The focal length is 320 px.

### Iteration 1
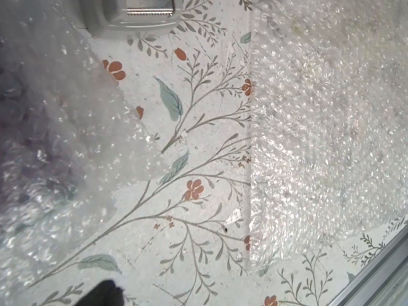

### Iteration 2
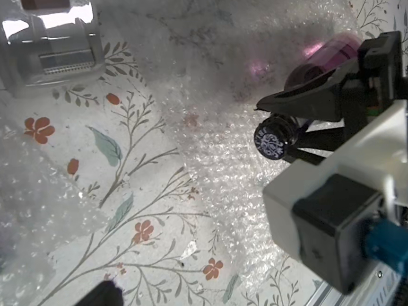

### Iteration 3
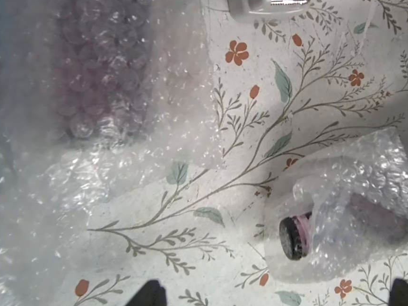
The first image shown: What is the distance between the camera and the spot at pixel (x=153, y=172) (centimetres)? 20.5 centimetres.
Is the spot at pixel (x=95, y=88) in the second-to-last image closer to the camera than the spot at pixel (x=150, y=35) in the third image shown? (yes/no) No.
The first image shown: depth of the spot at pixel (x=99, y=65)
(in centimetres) 20.3 centimetres.
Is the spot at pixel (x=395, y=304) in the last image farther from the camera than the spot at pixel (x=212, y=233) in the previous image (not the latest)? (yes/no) No.
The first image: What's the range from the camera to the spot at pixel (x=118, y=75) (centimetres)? 21.6 centimetres.
